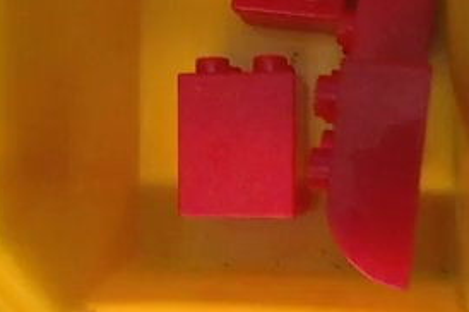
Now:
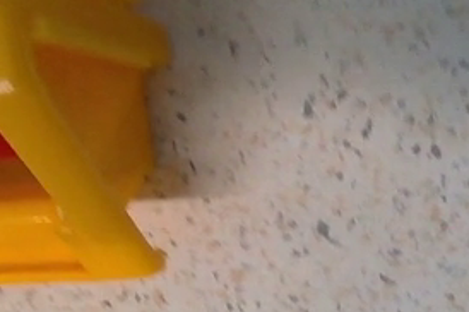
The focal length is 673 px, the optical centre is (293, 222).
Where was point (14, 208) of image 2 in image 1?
out of view
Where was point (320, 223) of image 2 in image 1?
out of view
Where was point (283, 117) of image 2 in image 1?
out of view
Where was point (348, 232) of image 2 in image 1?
out of view
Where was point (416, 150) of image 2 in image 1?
out of view
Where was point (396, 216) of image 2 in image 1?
out of view
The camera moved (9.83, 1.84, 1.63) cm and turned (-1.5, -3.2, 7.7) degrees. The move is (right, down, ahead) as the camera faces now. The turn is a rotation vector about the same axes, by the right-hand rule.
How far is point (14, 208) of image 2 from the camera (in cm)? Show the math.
In image 1: out of view, so can't triangulate
Estimated depth ≈ 14.6 cm
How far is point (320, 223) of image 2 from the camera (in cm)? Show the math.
In image 1: out of view, so can't triangulate
Estimated depth ≈ 17.6 cm
